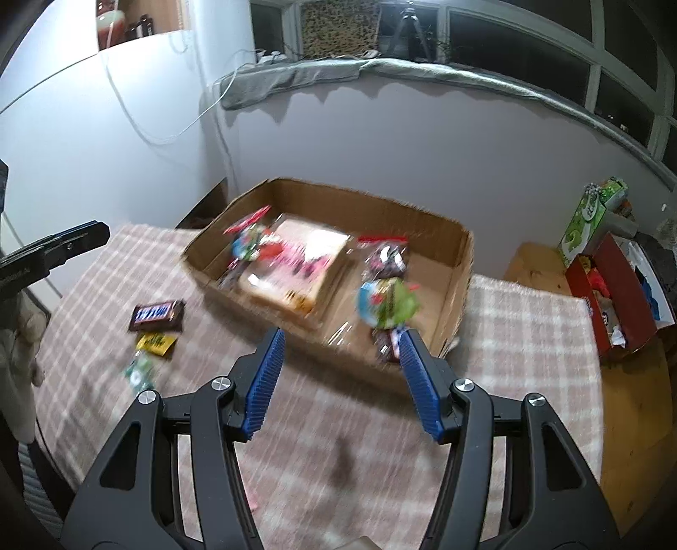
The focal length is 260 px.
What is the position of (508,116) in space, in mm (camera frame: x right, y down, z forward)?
(389, -348, 431)

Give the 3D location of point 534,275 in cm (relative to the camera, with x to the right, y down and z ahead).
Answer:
(54.4, 2.1, 57.9)

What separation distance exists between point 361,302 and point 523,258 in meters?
0.67

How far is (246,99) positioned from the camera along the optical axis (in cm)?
55.8

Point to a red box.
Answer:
(613, 291)

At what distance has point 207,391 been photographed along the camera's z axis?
0.07 m

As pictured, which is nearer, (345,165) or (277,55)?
(345,165)

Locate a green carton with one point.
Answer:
[590,215]

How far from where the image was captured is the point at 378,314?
0.661 feet

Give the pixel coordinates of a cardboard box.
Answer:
[458,258]

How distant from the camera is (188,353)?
0.23 meters

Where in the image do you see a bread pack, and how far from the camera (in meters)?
(295, 262), 0.245 meters

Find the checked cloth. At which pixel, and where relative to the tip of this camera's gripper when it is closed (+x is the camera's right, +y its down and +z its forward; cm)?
[528, 334], offset (19.6, 3.3, 8.4)

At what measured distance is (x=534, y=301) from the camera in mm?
239

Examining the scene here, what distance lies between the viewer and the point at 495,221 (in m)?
0.64

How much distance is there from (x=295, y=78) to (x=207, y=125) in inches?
12.06

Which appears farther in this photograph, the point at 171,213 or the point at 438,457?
the point at 171,213

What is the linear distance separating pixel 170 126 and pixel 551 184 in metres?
1.00

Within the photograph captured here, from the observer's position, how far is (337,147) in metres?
0.62

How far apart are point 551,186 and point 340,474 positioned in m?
0.76

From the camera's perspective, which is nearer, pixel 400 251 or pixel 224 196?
pixel 400 251

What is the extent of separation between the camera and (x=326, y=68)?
1.543ft
